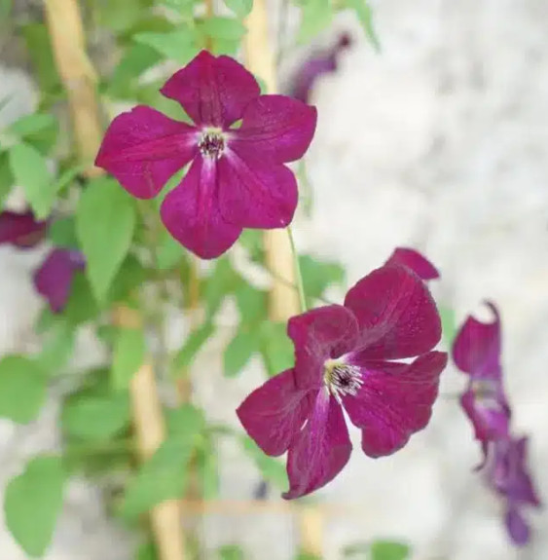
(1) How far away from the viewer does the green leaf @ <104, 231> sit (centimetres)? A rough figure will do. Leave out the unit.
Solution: 49
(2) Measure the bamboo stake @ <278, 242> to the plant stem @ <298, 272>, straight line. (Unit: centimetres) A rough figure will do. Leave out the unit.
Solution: 10
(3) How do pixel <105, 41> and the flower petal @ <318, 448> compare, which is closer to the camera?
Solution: flower petal @ <318, 448>
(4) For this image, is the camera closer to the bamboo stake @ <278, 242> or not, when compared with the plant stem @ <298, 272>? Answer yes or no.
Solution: no
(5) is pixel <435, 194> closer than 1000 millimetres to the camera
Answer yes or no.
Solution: yes
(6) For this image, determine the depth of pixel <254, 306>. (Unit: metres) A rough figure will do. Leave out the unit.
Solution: 0.55
